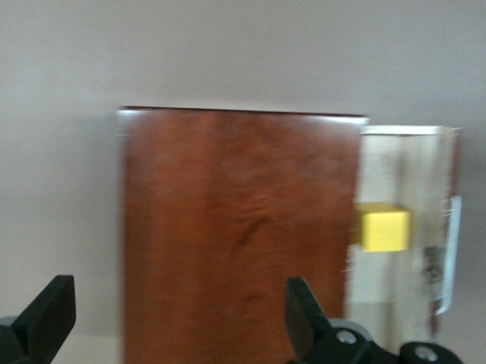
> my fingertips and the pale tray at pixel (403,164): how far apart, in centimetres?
40.6cm
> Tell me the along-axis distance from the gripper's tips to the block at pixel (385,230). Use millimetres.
253mm
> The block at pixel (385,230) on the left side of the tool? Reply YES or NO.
NO
